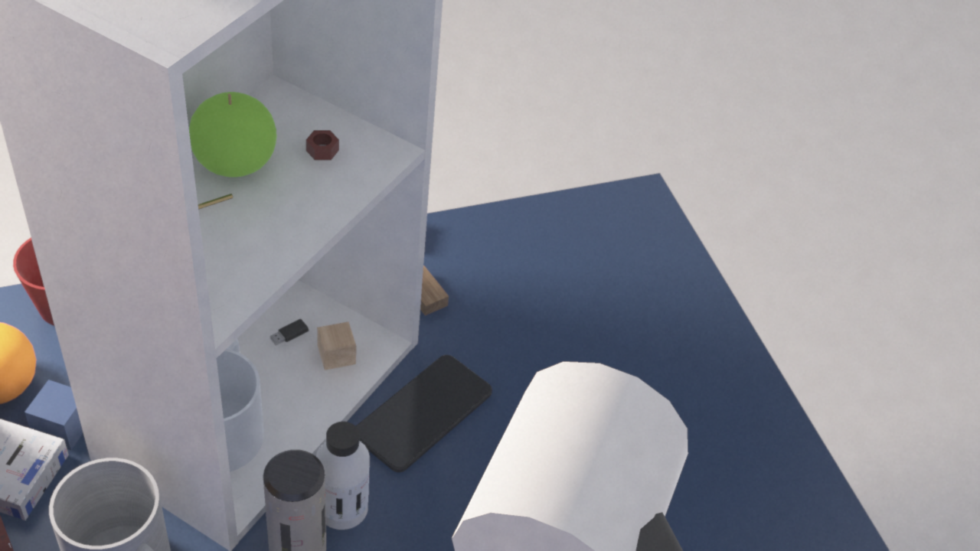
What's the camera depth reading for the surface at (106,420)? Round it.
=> About 1.1 meters.
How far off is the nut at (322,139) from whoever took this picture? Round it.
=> About 1.1 meters.
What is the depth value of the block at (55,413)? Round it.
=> About 1.2 meters.
